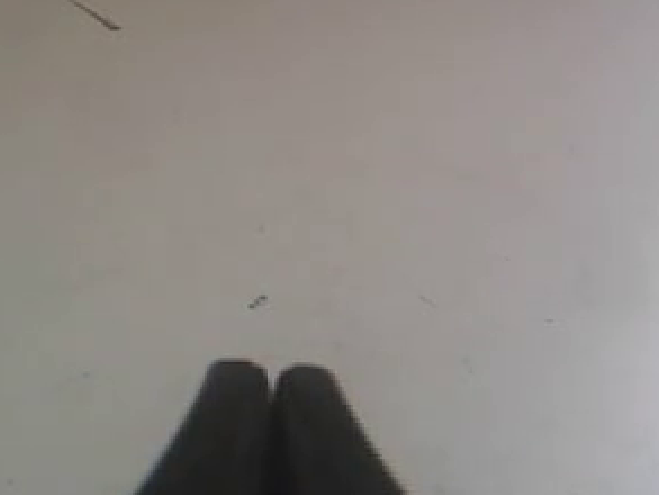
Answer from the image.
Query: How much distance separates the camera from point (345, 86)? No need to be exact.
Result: 0.43 metres
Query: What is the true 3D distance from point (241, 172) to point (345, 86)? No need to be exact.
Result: 0.07 metres
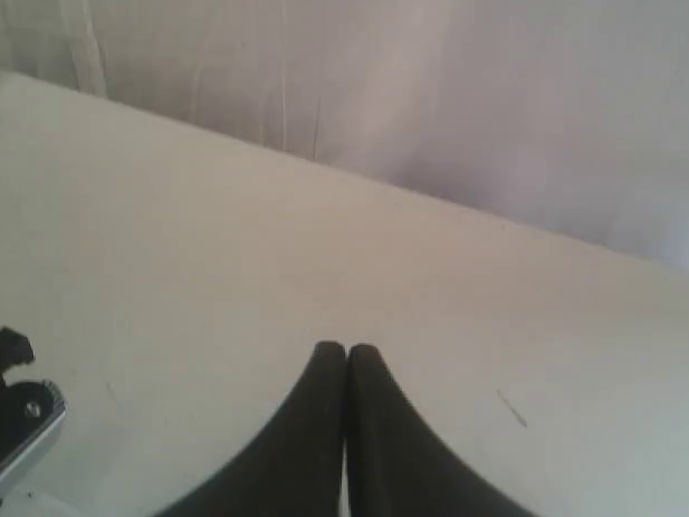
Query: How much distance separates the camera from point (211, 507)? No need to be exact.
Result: 0.06 metres
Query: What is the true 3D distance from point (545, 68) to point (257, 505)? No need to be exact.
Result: 0.55 metres
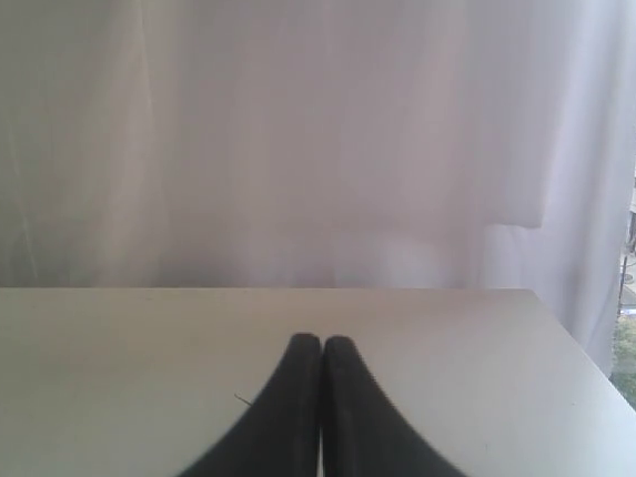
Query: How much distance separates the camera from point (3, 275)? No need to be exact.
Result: 0.76 metres
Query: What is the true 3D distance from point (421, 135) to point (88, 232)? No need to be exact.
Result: 0.46 metres
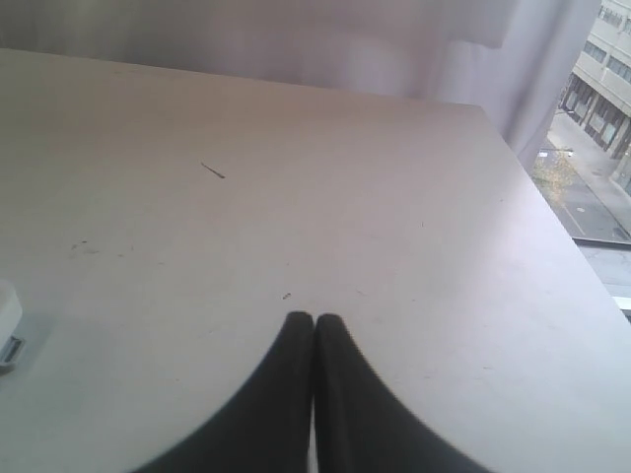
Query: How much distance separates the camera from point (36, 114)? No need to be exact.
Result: 0.52 metres
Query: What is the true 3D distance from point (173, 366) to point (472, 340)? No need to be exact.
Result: 0.19 metres
